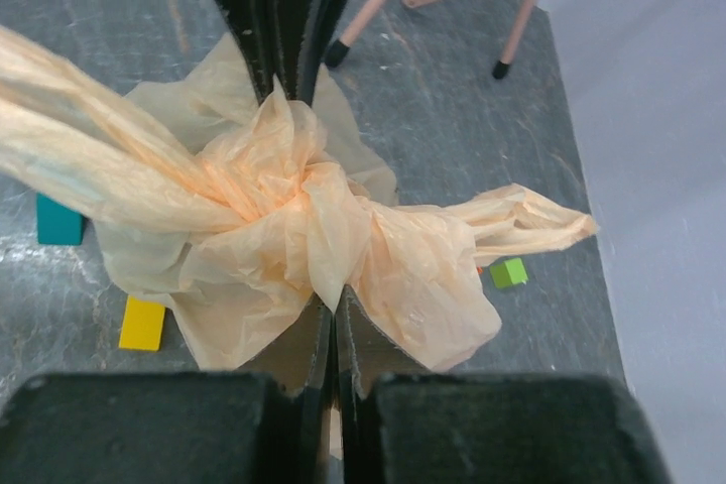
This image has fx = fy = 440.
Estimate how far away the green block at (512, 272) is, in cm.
45.3
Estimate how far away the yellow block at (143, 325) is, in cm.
29.3
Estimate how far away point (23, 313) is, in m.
0.277
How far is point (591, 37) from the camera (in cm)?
62.4
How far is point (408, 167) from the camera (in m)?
0.463
